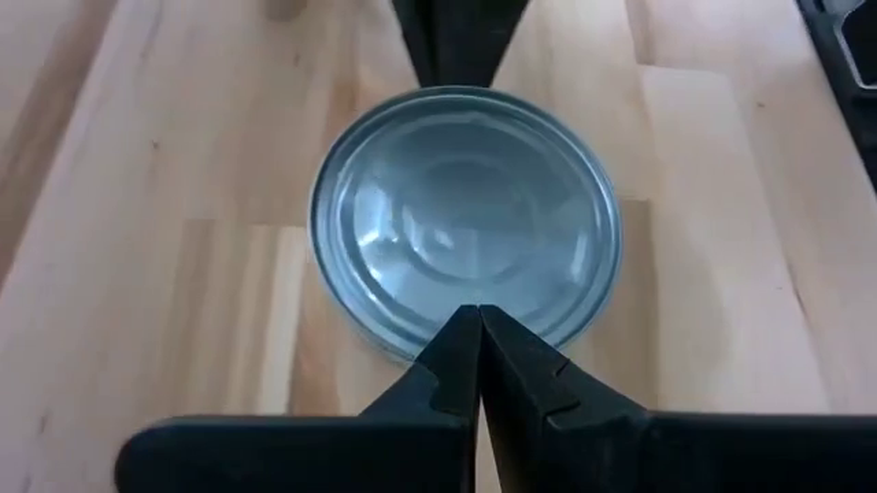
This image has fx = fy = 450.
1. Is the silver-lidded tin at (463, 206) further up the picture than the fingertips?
yes
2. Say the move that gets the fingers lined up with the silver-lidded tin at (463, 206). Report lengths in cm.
left: 0.4 cm, then up: 2.6 cm
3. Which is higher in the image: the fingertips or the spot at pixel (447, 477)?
the fingertips
